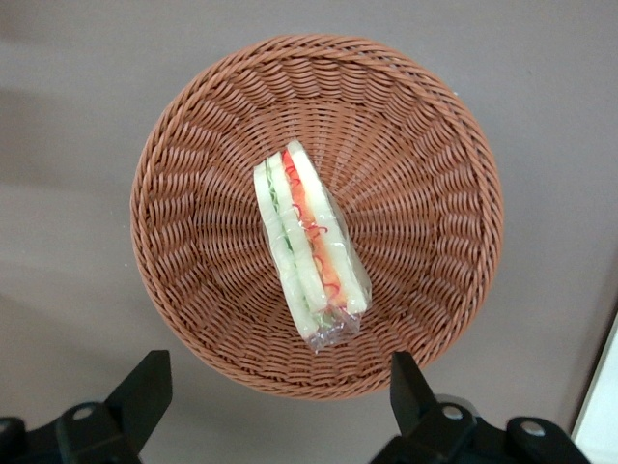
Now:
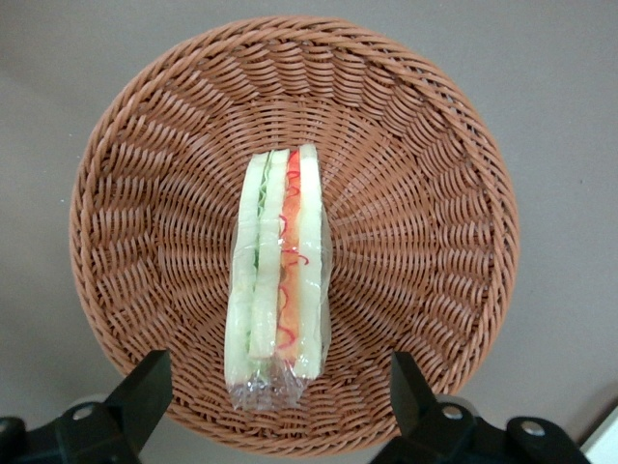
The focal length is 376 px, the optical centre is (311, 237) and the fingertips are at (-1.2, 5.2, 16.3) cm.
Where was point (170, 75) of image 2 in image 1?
[187, 109]
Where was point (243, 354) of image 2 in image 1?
[306, 313]
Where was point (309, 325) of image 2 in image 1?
[345, 274]
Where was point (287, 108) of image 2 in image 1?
[281, 112]
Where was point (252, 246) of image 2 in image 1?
[281, 235]
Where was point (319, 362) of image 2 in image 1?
[364, 298]
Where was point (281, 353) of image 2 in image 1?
[333, 302]
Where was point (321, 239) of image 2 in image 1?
[330, 209]
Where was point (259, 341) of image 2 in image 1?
[313, 299]
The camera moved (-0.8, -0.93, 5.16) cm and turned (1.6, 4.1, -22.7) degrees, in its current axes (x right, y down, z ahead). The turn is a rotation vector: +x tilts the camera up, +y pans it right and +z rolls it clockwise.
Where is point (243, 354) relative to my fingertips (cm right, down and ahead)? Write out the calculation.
Same point in image 1: (306, 313)
Lens distortion: small
With the camera's turn undone = (306, 313) rotated by (-1.6, -4.1, 22.7) degrees = (248, 311)
Parallax in y = 311 - 354 = -43 px
Pixels from centre = 311 - 237 = 74 px
Depth = (focal length * move down - pixels from centre * move ahead) / parallax = (376 * (-0.93) - 74 * 5.16) / (-43) = (-349.68 - 381.84) / (-43) = -731.52 / (-43) = 17.0 cm
Right of the camera = (x - centre x) * depth / focal length = (243 - 311) * 17.0 / 376 = -3.1 cm
Down from the camera = (y - centre y) * depth / focal length = (354 - 237) * 17.0 / 376 = 5.3 cm
From the fingertips = (right, down, depth) - fingertips = (-3.1, 5.3, 17.0) - (-1.2, 5.2, 16.3) = (-1.9, 0.1, 0.7) cm
Between the fingers? maybe
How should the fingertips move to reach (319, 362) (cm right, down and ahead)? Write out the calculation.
Same point in image 1: (364, 298)
Lens distortion: small
With the camera's turn undone = (364, 298) rotated by (-1.6, -4.1, 22.7) degrees = (308, 319)
Parallax in y = 319 - 362 = -43 px
Pixels from centre = 319 - 237 = 82 px
Depth = (focal length * move down - pixels from centre * move ahead) / parallax = (376 * (-0.93) - 82 * 5.16) / (-43) = (-349.68 - 423.12) / (-43) = -772.8 / (-43) = 18.0 cm
Right of the camera = (x - centre x) * depth / focal length = (319 - 311) * 18.0 / 376 = 0.4 cm
Down from the camera = (y - centre y) * depth / focal length = (362 - 237) * 18.0 / 376 = 6.0 cm
From the fingertips = (right, down, depth) - fingertips = (0.4, 6.0, 18.0) - (-1.2, 5.2, 16.3) = (1.6, 0.8, 1.7) cm
Between the fingers? maybe
